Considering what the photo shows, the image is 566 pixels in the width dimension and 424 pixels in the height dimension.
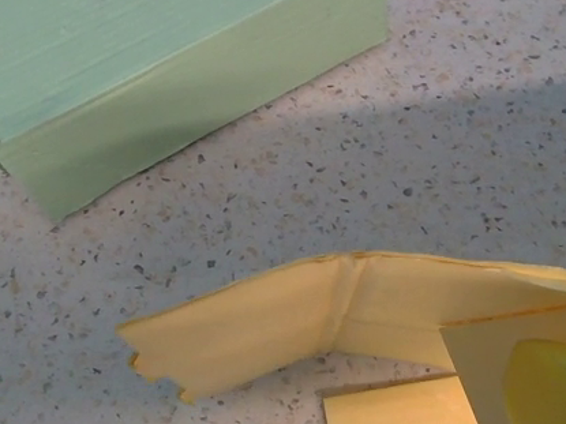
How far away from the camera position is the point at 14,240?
190 millimetres

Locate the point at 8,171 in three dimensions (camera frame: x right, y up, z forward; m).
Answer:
(-0.089, 0.013, 0.164)

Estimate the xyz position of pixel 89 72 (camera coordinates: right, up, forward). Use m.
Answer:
(-0.062, 0.045, 0.164)

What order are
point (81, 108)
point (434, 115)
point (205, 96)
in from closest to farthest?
1. point (81, 108)
2. point (205, 96)
3. point (434, 115)

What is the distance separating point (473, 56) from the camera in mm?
211

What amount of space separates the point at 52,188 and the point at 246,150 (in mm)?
71

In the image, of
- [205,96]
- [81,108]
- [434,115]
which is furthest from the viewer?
[434,115]

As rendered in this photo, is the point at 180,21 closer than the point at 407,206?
Yes

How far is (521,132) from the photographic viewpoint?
0.201m

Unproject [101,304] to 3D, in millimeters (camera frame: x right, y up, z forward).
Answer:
(-63, -32, 183)

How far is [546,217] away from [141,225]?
0.142 metres

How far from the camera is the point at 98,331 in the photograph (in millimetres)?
180

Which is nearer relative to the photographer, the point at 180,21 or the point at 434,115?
the point at 180,21

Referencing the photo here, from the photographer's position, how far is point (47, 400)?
17.3cm

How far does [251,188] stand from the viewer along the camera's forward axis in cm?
19.5

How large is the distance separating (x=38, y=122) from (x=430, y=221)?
13.5 cm

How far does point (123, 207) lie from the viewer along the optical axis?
0.634ft

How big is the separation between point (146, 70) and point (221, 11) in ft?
0.104

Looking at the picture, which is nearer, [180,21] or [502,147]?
[180,21]

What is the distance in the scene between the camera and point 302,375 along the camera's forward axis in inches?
6.92

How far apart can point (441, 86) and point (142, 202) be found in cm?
12.2

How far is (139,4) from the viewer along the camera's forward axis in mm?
171

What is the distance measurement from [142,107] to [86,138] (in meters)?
0.021
